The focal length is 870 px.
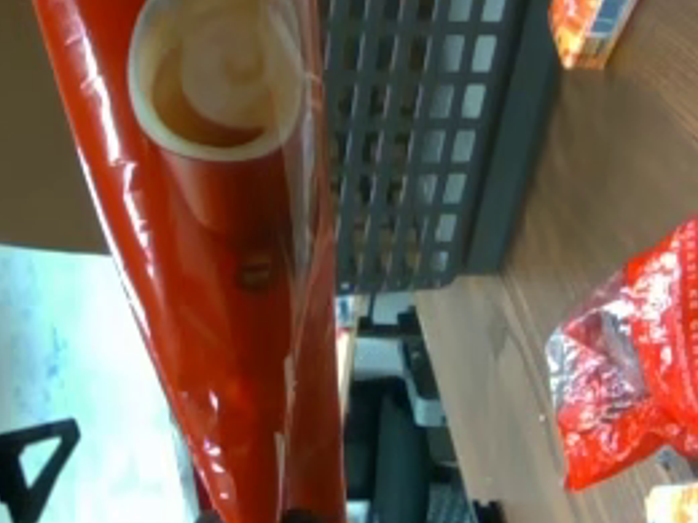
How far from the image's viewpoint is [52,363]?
2.88 m

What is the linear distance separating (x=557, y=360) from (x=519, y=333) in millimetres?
239

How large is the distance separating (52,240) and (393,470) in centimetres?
193.8

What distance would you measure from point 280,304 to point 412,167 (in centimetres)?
56.8

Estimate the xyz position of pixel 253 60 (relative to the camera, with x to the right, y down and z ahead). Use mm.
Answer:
(-8, -18, 75)

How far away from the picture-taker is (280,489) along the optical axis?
0.266 ft

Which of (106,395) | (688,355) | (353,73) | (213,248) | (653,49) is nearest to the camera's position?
(213,248)

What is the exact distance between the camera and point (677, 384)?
359 mm

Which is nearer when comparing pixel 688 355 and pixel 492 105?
pixel 688 355

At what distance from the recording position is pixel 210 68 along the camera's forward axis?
2.92 inches

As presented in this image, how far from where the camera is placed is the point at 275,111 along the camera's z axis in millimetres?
76

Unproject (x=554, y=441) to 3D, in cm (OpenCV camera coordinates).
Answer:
(13.1, 11.6, 58.5)

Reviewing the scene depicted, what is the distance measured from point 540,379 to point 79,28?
56.9 cm

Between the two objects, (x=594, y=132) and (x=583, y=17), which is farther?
(x=594, y=132)

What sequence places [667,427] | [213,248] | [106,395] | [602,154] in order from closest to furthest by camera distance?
[213,248] < [667,427] < [602,154] < [106,395]

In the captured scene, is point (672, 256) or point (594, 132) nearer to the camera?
point (672, 256)

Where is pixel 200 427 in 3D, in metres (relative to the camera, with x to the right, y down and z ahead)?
(-0.014, 0.015, 0.080)

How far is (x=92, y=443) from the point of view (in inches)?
120.21

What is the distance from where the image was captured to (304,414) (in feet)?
0.28

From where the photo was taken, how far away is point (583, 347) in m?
0.41

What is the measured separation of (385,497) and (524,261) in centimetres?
225.4

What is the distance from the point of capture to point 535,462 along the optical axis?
0.62 meters
